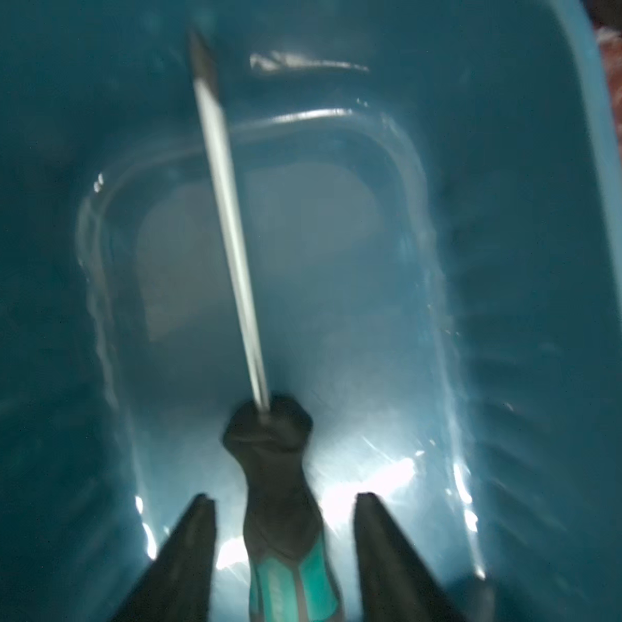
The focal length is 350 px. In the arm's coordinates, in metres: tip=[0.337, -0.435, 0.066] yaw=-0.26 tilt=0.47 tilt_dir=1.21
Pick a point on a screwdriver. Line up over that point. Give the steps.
Screwdriver: at (234, 258)
Spot straight below the gripper: (280, 471)
Offset right in the picture ≈ -0.016 m
Offset up in the picture ≈ 0.068 m
Picture right, in the arm's axes = (cos(yaw), sin(yaw)) = (cos(-0.26), sin(-0.26)) = (0.966, -0.257)
Picture up, in the arm's axes = (-sin(yaw), cos(yaw)) = (0.257, 0.966)
Move = offset right × picture right + offset up × picture up = -0.016 × (0.966, -0.257) + 0.068 × (0.257, 0.966) = (0.002, 0.070) m
New position = tip + move = (0.337, -0.435) + (0.002, 0.070) = (0.339, -0.365) m
Distance to move = √(0.002² + 0.070²) = 0.070 m
Already lined up (within 0.02 m)? 0.070 ≥ 0.02, so no
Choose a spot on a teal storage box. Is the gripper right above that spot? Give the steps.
Teal storage box: at (2, 270)
Spot straight below the gripper: (280, 471)
Offset right in the picture ≈ -0.081 m
Offset up in the picture ≈ 0.061 m
Picture right, in the arm's axes = (cos(yaw), sin(yaw)) = (cos(-0.26), sin(-0.26)) = (0.966, -0.257)
Picture up, in the arm's axes = (-sin(yaw), cos(yaw)) = (0.257, 0.966)
Move = offset right × picture right + offset up × picture up = -0.081 × (0.966, -0.257) + 0.061 × (0.257, 0.966) = (-0.063, 0.080) m
New position = tip + move = (0.337, -0.435) + (-0.063, 0.080) = (0.274, -0.355) m
Distance to move = √((-0.063)² + 0.080²) = 0.102 m
Lined up (within 0.02 m)? 0.102 ≥ 0.02, so no
